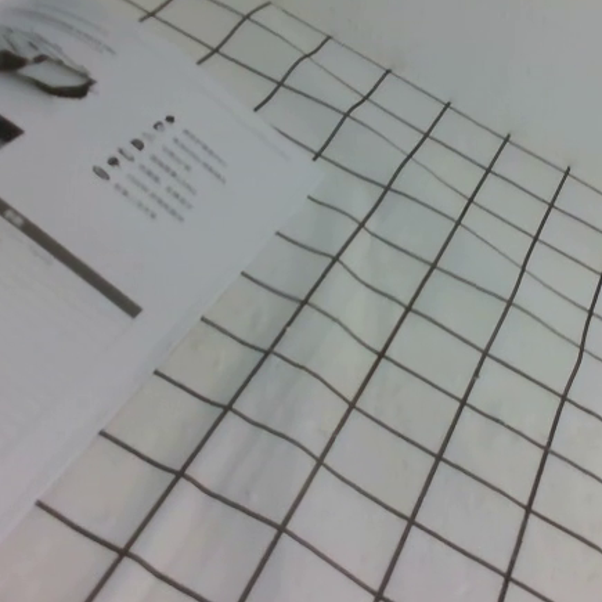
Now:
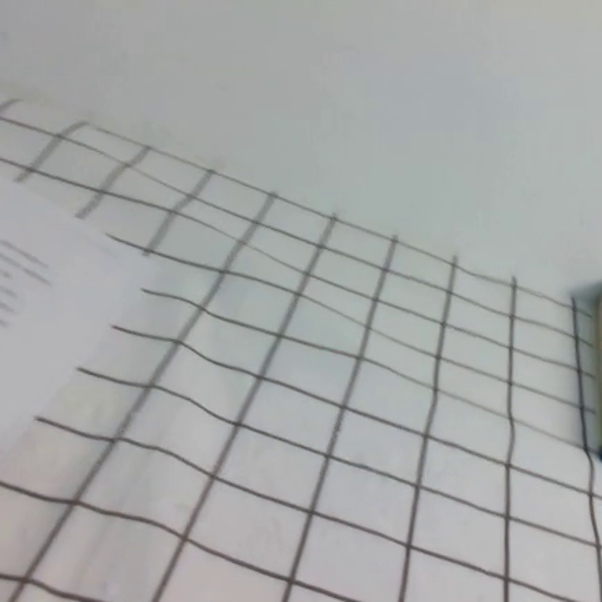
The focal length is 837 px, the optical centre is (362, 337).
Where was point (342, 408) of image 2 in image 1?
[484, 355]
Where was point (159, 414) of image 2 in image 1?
[310, 333]
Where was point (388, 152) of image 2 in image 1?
[580, 80]
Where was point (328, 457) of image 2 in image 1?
[463, 404]
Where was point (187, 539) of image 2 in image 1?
[322, 462]
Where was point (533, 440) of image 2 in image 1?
out of view
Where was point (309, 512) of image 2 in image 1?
[437, 457]
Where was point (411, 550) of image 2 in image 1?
[530, 514]
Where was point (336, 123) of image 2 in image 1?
[532, 41]
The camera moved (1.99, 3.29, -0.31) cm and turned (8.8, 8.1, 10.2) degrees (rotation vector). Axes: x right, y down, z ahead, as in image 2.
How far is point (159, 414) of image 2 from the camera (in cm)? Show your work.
Same point in image 1: (310, 333)
Lens distortion: small
With the camera's turn undone = (310, 333) rotated by (-8.8, -8.1, -10.2) degrees = (200, 484)
Parallax in y = 484 − 414 = 70 px
Pixels from centre = 484 − 337 = 147 px
Depth = (focal length × move down − pixels from centre × move ahead) / parallax = (837 × 3.29 − 147 × (-0.31)) / 70 = (2753.73 − (-45.57)) / 70 = 2799.3 / 70 = 40.0 cm
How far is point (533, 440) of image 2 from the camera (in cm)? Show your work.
Same point in image 1: out of view, so can't triangulate
Depth by eye ≈ 48.2 cm
